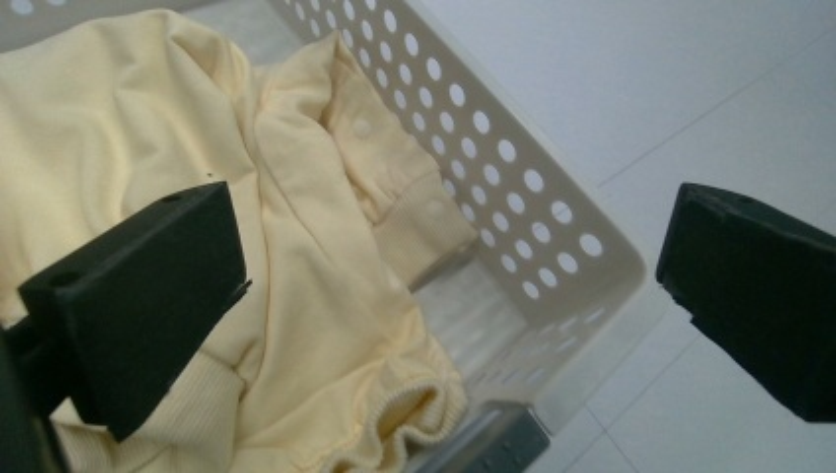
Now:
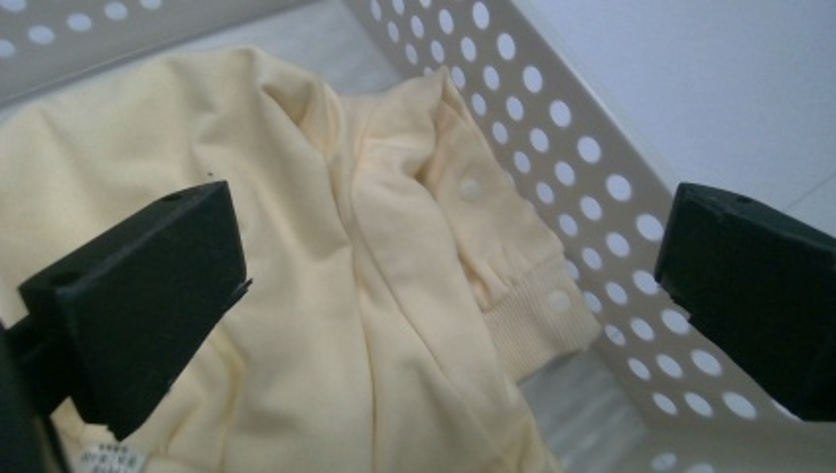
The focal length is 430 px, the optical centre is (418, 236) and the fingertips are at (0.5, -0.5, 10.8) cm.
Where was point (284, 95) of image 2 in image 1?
[194, 47]
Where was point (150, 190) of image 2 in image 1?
[78, 127]
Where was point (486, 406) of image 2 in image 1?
[367, 288]
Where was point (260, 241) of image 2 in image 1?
[171, 163]
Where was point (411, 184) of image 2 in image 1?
[306, 120]
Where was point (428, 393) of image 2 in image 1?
[315, 275]
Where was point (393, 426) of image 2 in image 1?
[283, 300]
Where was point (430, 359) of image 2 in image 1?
[317, 248]
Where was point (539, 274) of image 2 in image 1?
[417, 187]
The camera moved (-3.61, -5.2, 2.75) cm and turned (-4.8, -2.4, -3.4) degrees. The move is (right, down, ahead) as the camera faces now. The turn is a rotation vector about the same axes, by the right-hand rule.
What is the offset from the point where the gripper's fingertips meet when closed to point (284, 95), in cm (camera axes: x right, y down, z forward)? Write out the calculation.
Same point in image 1: (194, 47)
Lens distortion: small
Corrected for the turn = (194, 47) rotated by (4.8, 2.4, 3.4) degrees = (220, -6)
Shift in y = -6 - 95 = -101 px
Pixels from centre = -6 - 236 = -242 px
Depth = (focal length * move down - pixels from centre * move ahead) / shift = (430 * (-5.2) - (-242) * 2.75) / (-101) = (-2236 - (-665.5)) / (-101) = -1570.5 / (-101) = 15.5 cm
Right of the camera = (x - centre x) * depth / focal length = (284 - 418) * 15.5 / 430 = -4.8 cm
Down from the camera = (y - centre y) * depth / focal length = (95 - 236) * 15.5 / 430 = -5.1 cm
Offset = (right, down, depth) - fingertips = (-4.8, -5.1, 15.5) - (0.5, -0.5, 10.8) = (-5.3, -4.6, 4.7) cm
Between the fingers? no
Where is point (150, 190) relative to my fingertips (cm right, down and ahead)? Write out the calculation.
Same point in image 1: (78, 127)
Lens distortion: small
Corrected for the turn = (78, 127) rotated by (4.8, 2.4, 3.4) degrees = (106, 72)
Shift in y = 72 - 190 = -118 px
Pixels from centre = 72 - 236 = -164 px
Depth = (focal length * move down - pixels from centre * move ahead) / shift = (430 * (-5.2) - (-164) * 2.75) / (-118) = (-2236 - (-451)) / (-118) = -1785 / (-118) = 15.1 cm
Right of the camera = (x - centre x) * depth / focal length = (150 - 418) * 15.1 / 430 = -9.4 cm
Down from the camera = (y - centre y) * depth / focal length = (190 - 236) * 15.1 / 430 = -1.6 cm
Offset = (right, down, depth) - fingertips = (-9.4, -1.6, 15.1) - (0.5, -0.5, 10.8) = (-9.9, -1.1, 4.3) cm
Between the fingers? no
